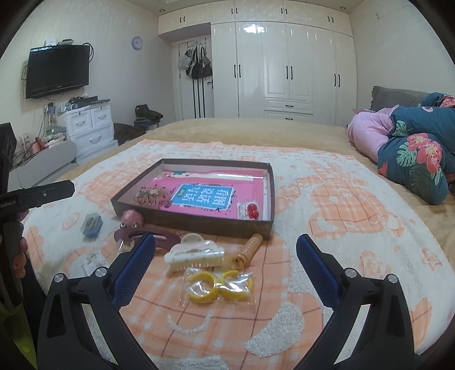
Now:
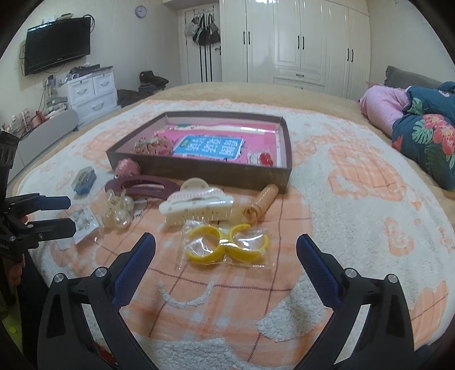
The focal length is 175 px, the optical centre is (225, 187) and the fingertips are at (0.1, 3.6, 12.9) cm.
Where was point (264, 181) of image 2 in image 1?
[250, 231]
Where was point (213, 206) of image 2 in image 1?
[208, 257]
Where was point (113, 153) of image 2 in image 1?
[118, 202]
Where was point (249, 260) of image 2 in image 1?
[237, 298]
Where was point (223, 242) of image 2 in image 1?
[216, 285]
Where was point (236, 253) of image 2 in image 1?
[227, 293]
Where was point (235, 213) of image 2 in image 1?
[226, 261]
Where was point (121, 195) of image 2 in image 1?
[130, 245]
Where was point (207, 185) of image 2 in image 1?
[202, 238]
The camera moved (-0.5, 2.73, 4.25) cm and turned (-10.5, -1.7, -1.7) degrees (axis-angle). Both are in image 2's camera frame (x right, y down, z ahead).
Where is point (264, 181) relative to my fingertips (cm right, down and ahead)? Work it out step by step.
In image 1: (250, 231)
Lens distortion: too large to triangulate
Depth ≈ 21.4 cm
Right of the camera = (x − centre x) × depth / focal length = (264 − 225) × 21.4 / 175 = 4.8 cm
Down from the camera = (y − centre y) × depth / focal length = (181 − 187) × 21.4 / 175 = -0.7 cm
Offset = (right, down, depth) − fingertips = (4.8, -0.7, 21.4) − (0.1, 3.6, 12.9) = (4.7, -4.3, 8.5) cm
Between the fingers? no
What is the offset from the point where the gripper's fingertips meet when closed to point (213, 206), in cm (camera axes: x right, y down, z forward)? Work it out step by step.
In image 1: (208, 257)
Lens distortion: too large to triangulate
Depth ≈ 16.9 cm
Right of the camera = (x − centre x) × depth / focal length = (213 − 225) × 16.9 / 175 = -1.2 cm
Down from the camera = (y − centre y) × depth / focal length = (206 − 187) × 16.9 / 175 = 1.8 cm
Offset = (right, down, depth) − fingertips = (-1.2, 1.8, 16.9) − (0.1, 3.6, 12.9) = (-1.3, -1.8, 4.0) cm
Between the fingers? no
